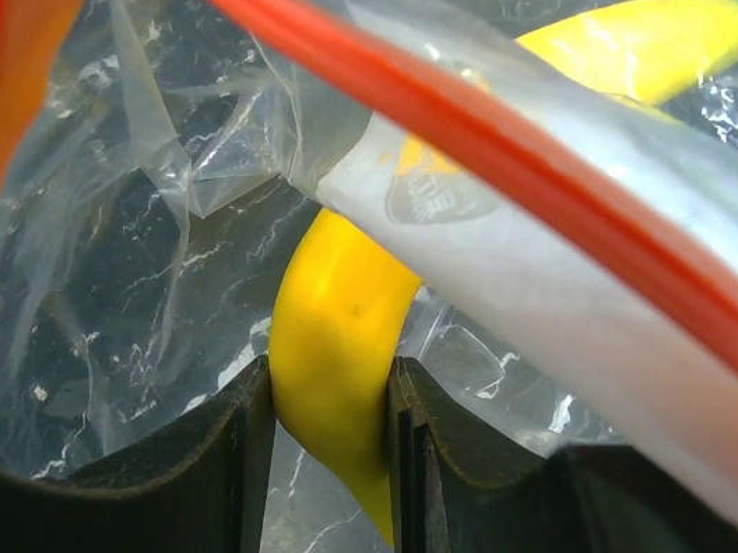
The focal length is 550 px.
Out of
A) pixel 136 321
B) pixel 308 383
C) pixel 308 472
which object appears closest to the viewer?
pixel 308 383

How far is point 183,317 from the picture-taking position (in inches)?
11.25

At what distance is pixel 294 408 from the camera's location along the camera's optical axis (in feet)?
0.431

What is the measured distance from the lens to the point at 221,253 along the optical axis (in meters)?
0.294

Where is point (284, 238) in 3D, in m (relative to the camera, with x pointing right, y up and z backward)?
(-0.045, 0.020, -0.295)

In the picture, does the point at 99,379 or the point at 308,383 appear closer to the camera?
the point at 308,383

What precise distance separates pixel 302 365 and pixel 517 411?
0.570ft

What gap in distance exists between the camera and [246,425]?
10.5 cm

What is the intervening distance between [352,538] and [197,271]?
0.157m

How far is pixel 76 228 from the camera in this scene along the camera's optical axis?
300mm

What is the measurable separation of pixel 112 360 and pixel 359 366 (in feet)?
0.662

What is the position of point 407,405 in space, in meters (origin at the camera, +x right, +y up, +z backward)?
(0.007, -0.025, -0.105)

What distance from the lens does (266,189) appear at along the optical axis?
0.303m

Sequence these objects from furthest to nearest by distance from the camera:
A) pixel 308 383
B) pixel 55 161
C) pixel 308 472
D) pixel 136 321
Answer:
pixel 55 161
pixel 136 321
pixel 308 472
pixel 308 383

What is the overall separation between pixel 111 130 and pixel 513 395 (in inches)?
10.44

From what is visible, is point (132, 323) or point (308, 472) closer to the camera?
point (308, 472)

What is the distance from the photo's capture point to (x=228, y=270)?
292 mm

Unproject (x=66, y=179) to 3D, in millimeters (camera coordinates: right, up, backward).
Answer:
(-170, 54, -308)

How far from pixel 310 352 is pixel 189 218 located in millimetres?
199

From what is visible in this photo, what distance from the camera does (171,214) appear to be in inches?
11.84

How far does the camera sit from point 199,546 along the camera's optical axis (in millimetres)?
74

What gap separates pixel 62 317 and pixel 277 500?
149 mm

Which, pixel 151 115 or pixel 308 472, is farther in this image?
pixel 151 115
